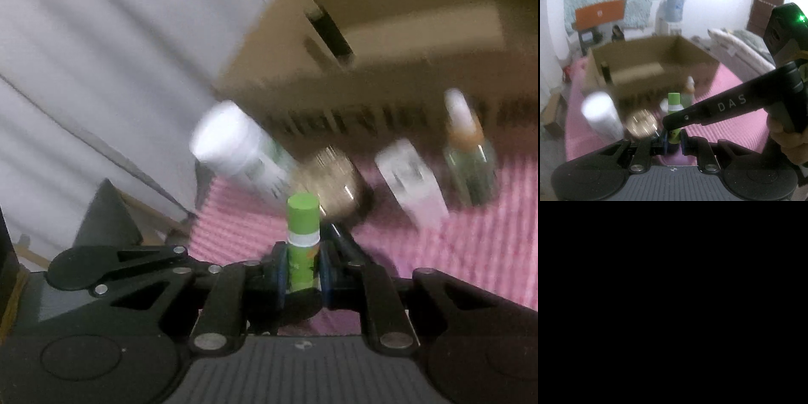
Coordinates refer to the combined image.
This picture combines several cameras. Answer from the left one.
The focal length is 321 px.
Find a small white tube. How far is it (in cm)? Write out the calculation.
Location: (413, 176)
Endpoints: (395, 198), (434, 174)
Apparent span = √((434 - 395)² + (198 - 174)²) = 46 px
Real span ≈ 2.8 cm
Distance from the camera = focal length · real span / apparent span = 321 · 2.8 / 46 = 19.5 cm
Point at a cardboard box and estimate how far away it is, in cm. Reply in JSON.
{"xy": [456, 74], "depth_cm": 15.7}
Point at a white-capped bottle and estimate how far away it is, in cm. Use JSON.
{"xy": [238, 151], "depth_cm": 22.6}
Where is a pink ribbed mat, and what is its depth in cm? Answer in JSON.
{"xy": [520, 245], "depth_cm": 16.6}
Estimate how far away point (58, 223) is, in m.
0.796
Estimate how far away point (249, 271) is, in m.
0.094
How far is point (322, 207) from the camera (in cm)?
22.4
